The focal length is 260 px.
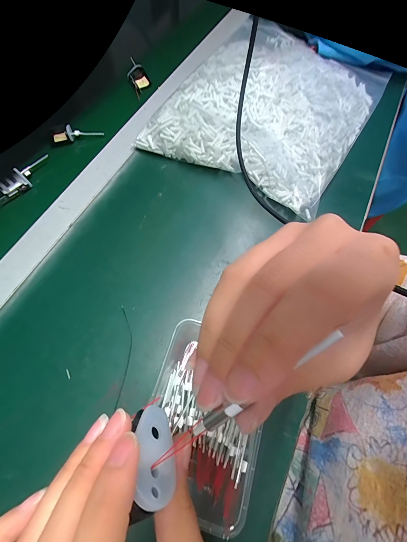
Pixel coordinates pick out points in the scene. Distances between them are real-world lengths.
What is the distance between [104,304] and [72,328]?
0.157 feet

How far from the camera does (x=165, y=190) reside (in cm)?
41.7

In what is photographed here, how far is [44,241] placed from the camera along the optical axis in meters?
0.371

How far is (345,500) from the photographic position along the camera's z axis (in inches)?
8.10

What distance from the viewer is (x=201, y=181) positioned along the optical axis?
0.427 meters

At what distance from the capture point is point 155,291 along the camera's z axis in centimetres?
34.9

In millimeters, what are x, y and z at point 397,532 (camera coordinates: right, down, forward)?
(129, 174, 170)

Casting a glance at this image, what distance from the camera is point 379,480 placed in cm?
19.4

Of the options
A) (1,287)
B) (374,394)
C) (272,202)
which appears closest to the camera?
(374,394)

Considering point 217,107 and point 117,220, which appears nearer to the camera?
point 117,220

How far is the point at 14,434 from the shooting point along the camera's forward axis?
280 millimetres

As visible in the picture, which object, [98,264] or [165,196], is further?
[165,196]

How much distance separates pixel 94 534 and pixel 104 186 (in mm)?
418

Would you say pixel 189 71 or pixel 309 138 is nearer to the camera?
pixel 309 138

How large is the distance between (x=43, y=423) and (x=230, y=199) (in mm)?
381

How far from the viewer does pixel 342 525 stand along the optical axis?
0.649 ft

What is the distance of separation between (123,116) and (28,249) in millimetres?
319

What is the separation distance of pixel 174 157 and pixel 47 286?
28.4 cm

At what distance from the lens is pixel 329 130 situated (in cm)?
42.9

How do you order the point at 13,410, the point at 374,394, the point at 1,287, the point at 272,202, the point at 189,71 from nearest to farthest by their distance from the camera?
1. the point at 374,394
2. the point at 13,410
3. the point at 1,287
4. the point at 272,202
5. the point at 189,71

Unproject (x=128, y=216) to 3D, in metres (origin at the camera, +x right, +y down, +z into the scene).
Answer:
(-0.115, -0.084, 0.393)

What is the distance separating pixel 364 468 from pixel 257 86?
552mm

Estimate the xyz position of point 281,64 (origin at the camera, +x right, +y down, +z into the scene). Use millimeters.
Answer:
(142, -377, 466)
